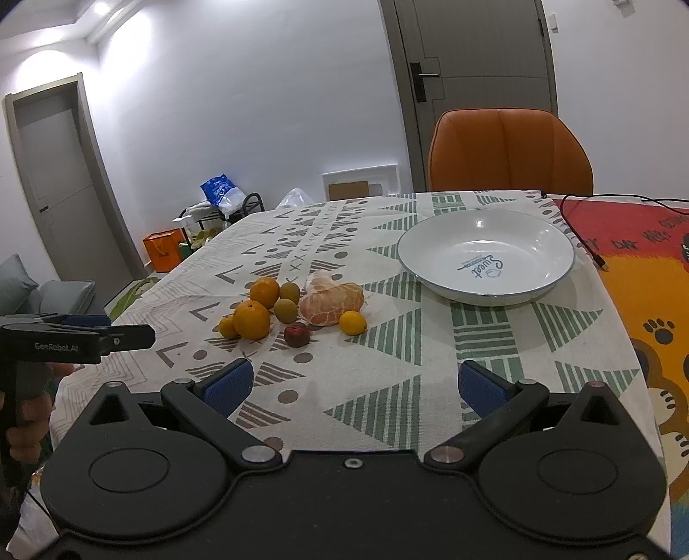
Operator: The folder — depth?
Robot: Not in frame
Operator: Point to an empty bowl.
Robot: (x=486, y=258)
